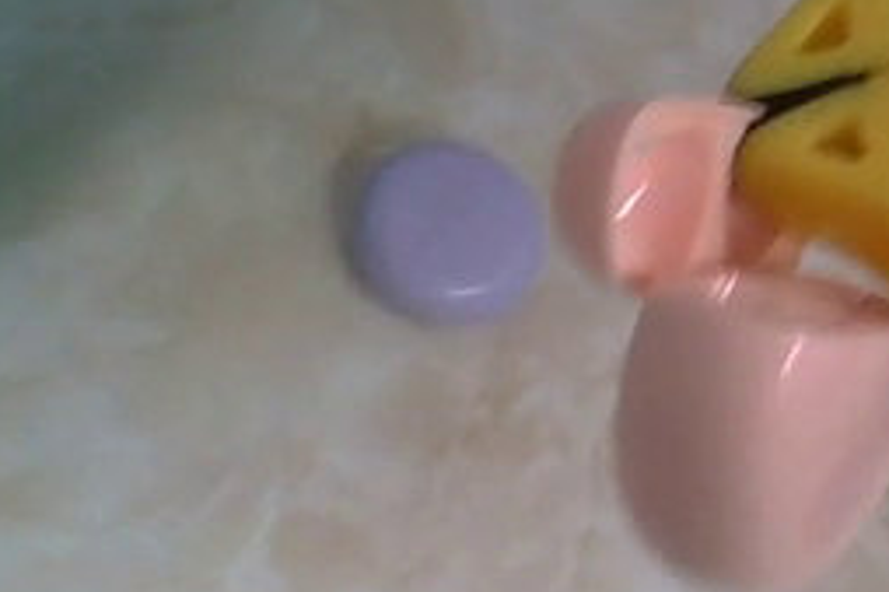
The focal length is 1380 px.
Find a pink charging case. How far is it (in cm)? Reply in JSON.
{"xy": [768, 390], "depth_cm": 12.5}
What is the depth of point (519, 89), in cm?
39.3
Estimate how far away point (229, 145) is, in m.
0.353
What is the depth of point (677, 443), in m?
0.129
